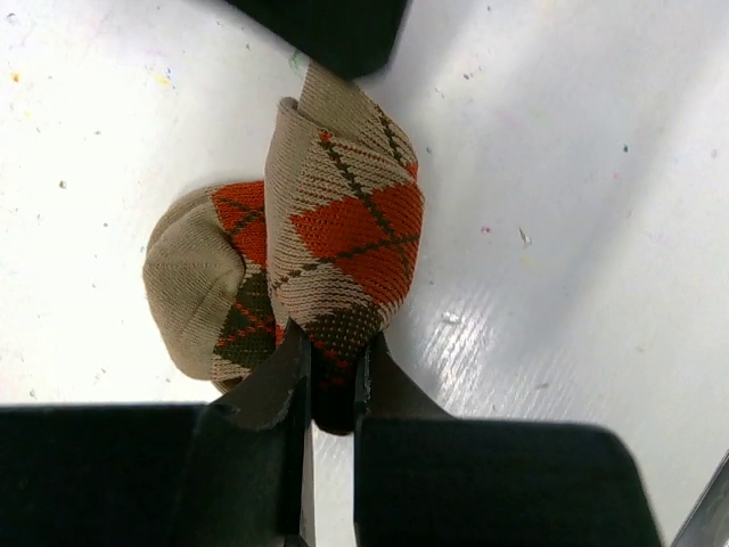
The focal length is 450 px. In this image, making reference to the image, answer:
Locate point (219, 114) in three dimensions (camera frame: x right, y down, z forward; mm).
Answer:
(-54, -61, 167)

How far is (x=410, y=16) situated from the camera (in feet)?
0.523

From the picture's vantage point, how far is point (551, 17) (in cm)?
15.7

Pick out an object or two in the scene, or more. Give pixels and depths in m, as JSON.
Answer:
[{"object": "bunched argyle sock", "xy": [342, 228], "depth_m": 0.118}]

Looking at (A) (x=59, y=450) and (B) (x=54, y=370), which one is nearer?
(A) (x=59, y=450)

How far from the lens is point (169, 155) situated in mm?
170

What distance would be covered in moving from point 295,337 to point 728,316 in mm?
163

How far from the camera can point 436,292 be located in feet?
0.561

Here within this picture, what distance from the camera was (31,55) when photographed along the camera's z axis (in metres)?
0.168

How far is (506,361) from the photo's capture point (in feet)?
0.567

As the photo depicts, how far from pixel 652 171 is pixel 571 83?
44mm

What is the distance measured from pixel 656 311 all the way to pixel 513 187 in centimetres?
7.3

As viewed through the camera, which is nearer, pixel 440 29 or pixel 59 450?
pixel 59 450

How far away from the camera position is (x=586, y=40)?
0.517 feet

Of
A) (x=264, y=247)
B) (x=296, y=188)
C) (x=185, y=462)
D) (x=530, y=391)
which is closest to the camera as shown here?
(x=185, y=462)

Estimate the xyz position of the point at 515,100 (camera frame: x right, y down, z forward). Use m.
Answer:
(0.056, -0.064, 0.161)

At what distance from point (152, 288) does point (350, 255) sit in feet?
0.242

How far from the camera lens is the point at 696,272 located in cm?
16.5
